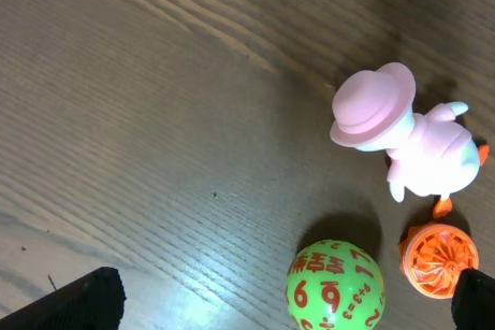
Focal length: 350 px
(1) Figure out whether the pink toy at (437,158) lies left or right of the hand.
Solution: Looks like right.
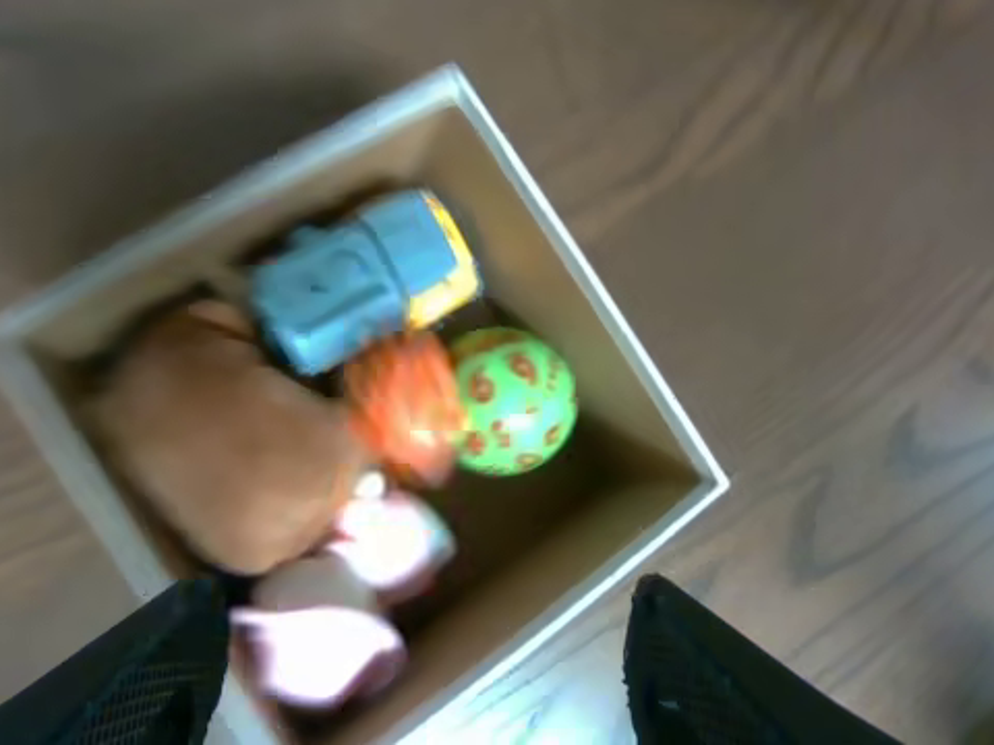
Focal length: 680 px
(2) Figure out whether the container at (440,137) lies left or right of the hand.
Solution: Looks like right.
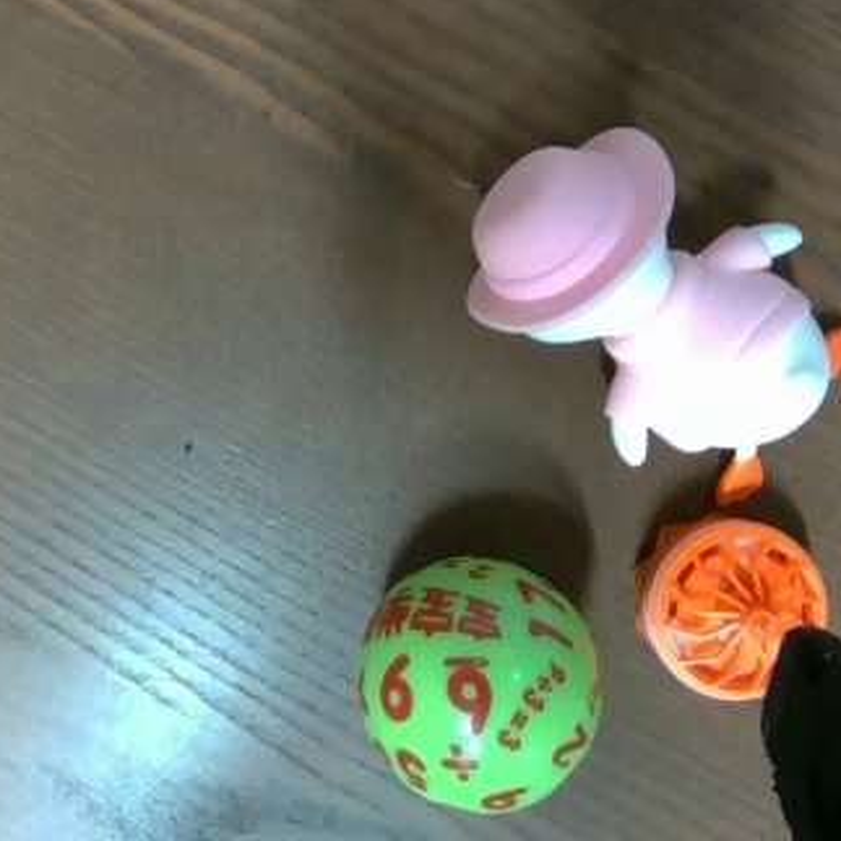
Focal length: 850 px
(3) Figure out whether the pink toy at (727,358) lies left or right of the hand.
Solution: Looks like right.
